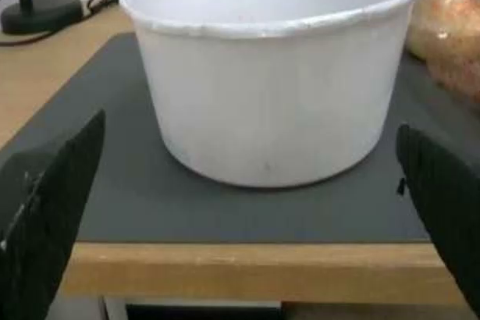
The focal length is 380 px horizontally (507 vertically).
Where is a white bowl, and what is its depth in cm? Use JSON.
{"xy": [271, 53], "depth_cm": 20.8}
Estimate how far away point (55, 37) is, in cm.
60.1
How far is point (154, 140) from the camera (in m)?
0.33
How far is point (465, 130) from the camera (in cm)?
30.0
